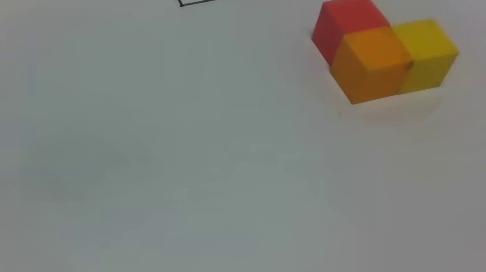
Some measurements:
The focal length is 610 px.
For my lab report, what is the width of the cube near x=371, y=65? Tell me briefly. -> A grasp on the cube near x=371, y=65 requires a jaw opening of about 6.0 cm.
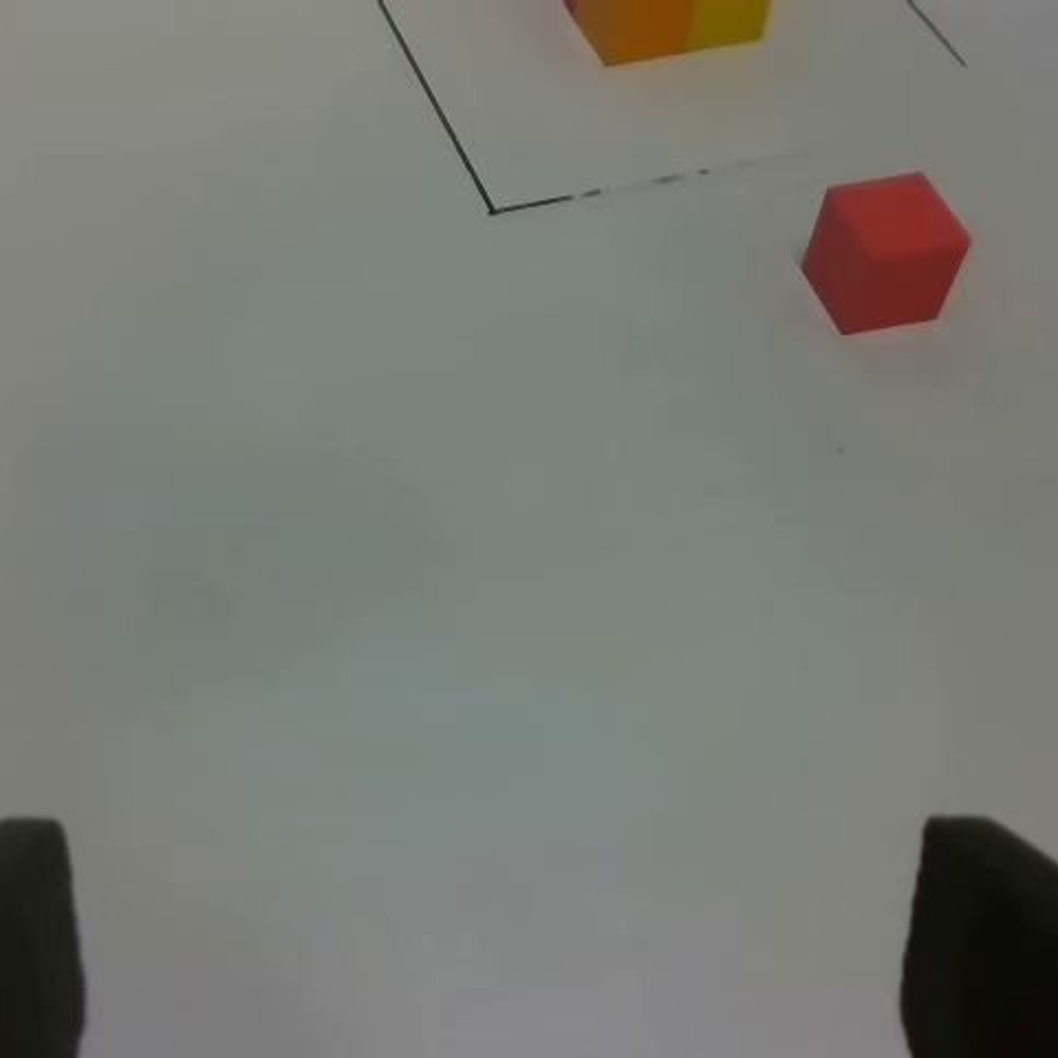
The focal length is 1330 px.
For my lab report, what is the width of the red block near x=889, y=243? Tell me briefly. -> A grasp on the red block near x=889, y=243 requires a jaw opening of about 6.2 cm.
